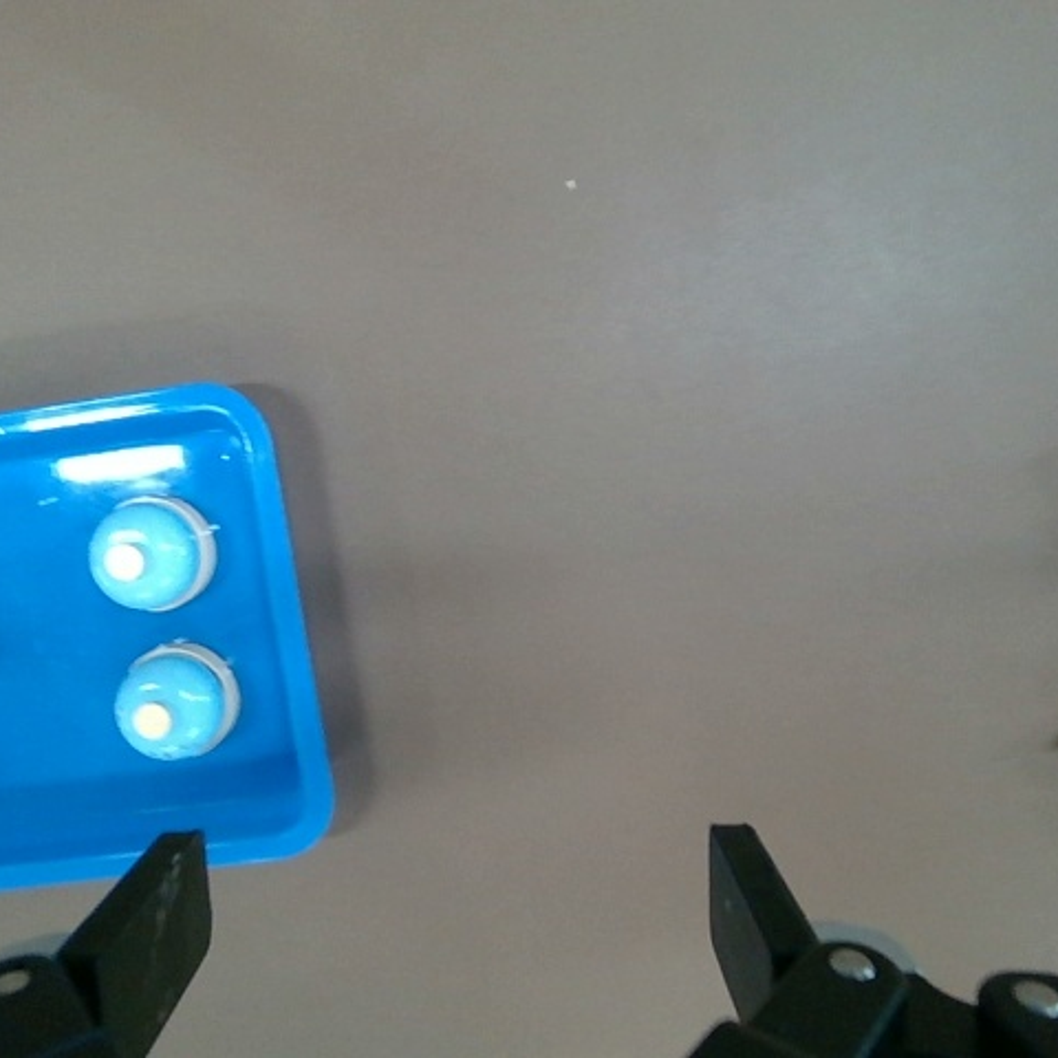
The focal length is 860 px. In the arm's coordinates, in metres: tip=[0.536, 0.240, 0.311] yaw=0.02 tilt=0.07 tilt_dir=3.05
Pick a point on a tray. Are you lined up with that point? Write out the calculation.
Tray: at (3, 662)
Going straight down, the gripper lands at: (531, 578)
Gap right in the image ≈ -0.311 m
Gap up in the image ≈ -0.048 m
Image right, in the arm's axes = (cos(yaw), sin(yaw)) = (cos(0.02), sin(0.02)) = (1.000, 0.020)
Image up, in the arm's axes = (-sin(yaw), cos(yaw)) = (-0.020, 1.000)
Move = gap right × image right + gap up × image up = -0.311 × (1.000, 0.020) + (-0.048) × (-0.020, 1.000) = (-0.310, -0.054) m
Goal = tip + move = (0.536, 0.240) + (-0.310, -0.054) = (0.226, 0.186) m
Length of the move = √((-0.310)² + (-0.054)²) = 0.315 m
Lined up (within 0.02 m)? 0.315 ≥ 0.02, so no
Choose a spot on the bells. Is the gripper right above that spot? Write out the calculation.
Bells: at (153, 554)
Going straight down, the gripper lands at: (531, 578)
Gap right in the image ≈ -0.197 m
Gap up in the image ≈ 0.021 m
Image right, in the arm's axes = (cos(yaw), sin(yaw)) = (cos(0.02), sin(0.02)) = (1.000, 0.020)
Image up, in the arm's axes = (-sin(yaw), cos(yaw)) = (-0.020, 1.000)
Move = gap right × image right + gap up × image up = -0.197 × (1.000, 0.020) + 0.021 × (-0.020, 1.000) = (-0.197, 0.017) m
Goal = tip + move = (0.536, 0.240) + (-0.197, 0.017) = (0.339, 0.257) m
Length of the move = √((-0.197)² + 0.017²) = 0.198 m
Lined up (within 0.02 m)? 0.198 ≥ 0.02, so no
